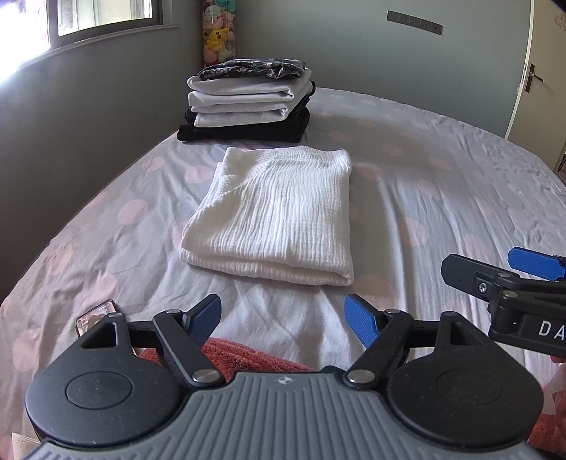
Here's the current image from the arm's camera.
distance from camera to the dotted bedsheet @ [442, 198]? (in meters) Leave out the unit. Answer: 0.521
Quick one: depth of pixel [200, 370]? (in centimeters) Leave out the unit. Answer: 6.2
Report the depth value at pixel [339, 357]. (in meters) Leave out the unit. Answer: 0.278
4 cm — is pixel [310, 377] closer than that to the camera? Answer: no
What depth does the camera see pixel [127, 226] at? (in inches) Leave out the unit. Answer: 16.5
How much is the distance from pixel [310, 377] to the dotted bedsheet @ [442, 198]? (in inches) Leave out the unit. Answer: 23.3
